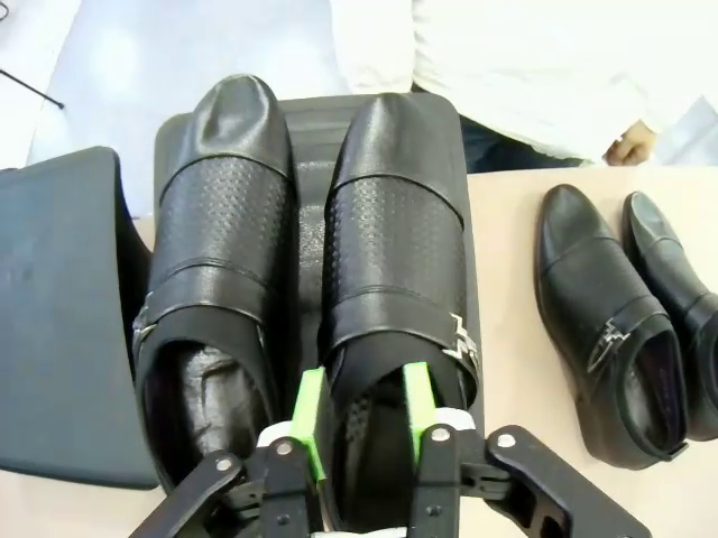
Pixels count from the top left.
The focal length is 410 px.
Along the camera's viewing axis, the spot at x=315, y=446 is 102 millimeters out.
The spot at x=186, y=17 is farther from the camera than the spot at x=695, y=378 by 1086 millimeters.
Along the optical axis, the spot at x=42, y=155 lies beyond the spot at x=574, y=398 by 848 millimeters.
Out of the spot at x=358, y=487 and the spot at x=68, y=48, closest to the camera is the spot at x=358, y=487.
